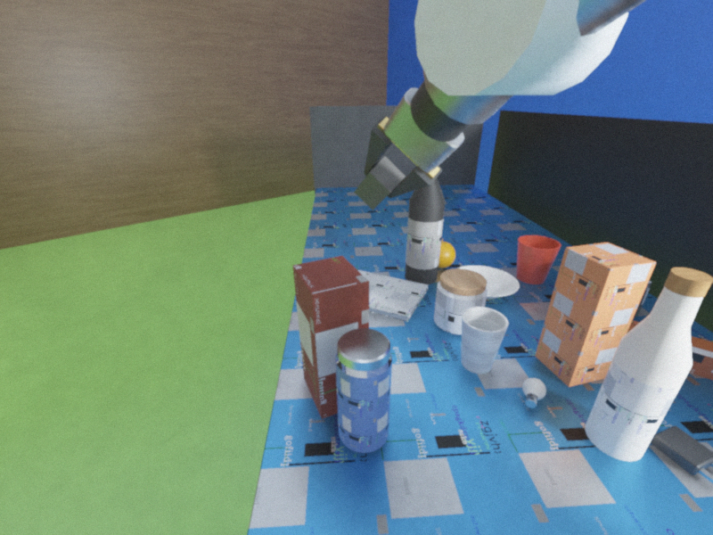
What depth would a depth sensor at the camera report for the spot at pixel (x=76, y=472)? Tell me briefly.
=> Looks like 106.5 cm.
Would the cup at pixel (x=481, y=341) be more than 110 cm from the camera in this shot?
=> Nope
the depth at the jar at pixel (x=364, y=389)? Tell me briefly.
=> About 36.1 cm from the camera.
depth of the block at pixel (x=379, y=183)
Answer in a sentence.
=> The block at pixel (x=379, y=183) sits about 46.3 cm away.
